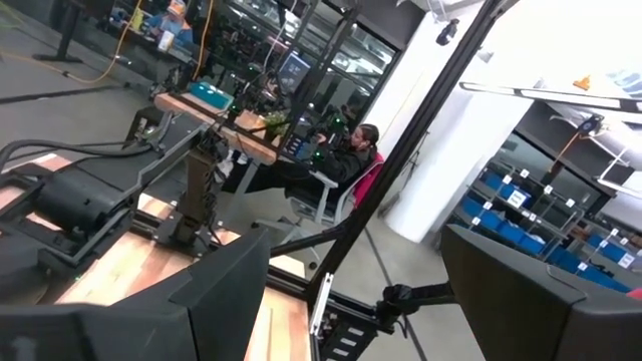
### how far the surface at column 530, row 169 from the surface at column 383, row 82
2.6 m.

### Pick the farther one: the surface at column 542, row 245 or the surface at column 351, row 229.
The surface at column 542, row 245.

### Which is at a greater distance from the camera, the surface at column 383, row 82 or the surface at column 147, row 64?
The surface at column 383, row 82.

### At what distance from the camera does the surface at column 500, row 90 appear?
3.9 m.

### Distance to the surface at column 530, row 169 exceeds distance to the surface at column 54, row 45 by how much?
0.9 m.

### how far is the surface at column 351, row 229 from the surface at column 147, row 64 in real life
4.4 m.

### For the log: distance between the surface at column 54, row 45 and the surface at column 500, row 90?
5.6 m.

